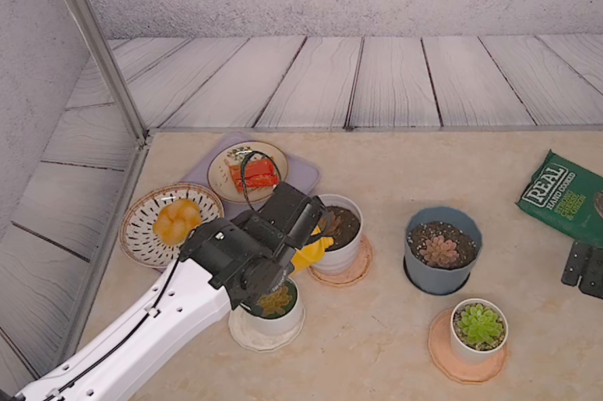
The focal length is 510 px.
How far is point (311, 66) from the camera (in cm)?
113.4
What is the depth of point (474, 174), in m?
1.150
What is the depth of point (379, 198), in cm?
110.5
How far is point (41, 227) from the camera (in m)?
0.868
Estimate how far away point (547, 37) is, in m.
1.079
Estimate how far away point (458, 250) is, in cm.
91.4
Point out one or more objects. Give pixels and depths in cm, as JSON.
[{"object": "lavender placemat", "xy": [302, 177], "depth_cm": 114.7}, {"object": "blue-grey pot pink succulent", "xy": [443, 247], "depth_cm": 89.8}, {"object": "green chips bag", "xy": [587, 203], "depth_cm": 105.4}, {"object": "small white pot green succulent", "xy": [479, 326], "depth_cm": 79.9}]
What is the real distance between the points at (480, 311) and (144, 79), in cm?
87.0
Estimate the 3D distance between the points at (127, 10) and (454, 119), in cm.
76.3
